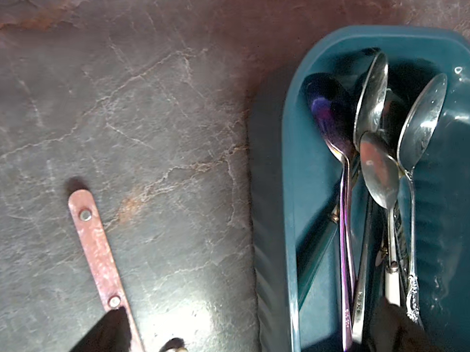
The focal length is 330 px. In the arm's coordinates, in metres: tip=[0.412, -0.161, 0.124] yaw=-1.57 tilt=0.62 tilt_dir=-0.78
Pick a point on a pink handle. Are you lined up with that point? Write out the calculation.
Pink handle: at (102, 251)
Spot straight below the gripper: (169, 221)
Error right in the image ≈ -0.036 m
Error up in the image ≈ -0.008 m
Image right, in the arm's axes = (cos(yaw), sin(yaw)) = (cos(-1.57), sin(-1.57)) = (0.001, -1.000)
Image up, in the arm's axes = (-sin(yaw), cos(yaw)) = (1.000, 0.001)
Move = error right * image right + error up * image up = -0.036 * (0.001, -1.000) + (-0.008) * (1.000, 0.001) = (-0.008, 0.036) m
New position = tip + move = (0.412, -0.161) + (-0.008, 0.036) = (0.404, -0.125) m
Distance to move = sqrt((-0.008)^2 + 0.036^2) = 0.037 m
Lined up (within 0.02 m)? 0.037 >= 0.02, so no
